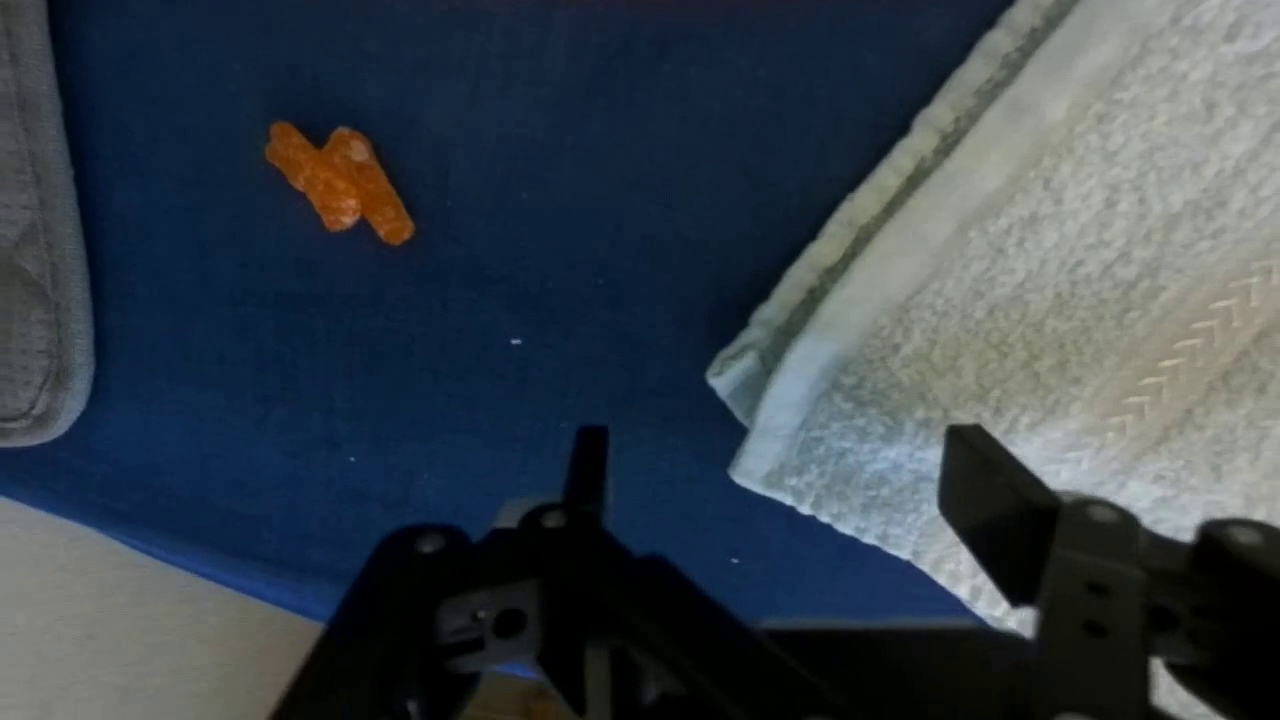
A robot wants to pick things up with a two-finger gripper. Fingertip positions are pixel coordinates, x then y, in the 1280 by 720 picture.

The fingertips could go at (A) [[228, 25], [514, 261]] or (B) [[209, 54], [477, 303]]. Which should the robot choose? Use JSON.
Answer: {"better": "B", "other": "slips"}

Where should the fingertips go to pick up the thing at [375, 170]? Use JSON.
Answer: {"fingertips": [[302, 238], [401, 114]]}

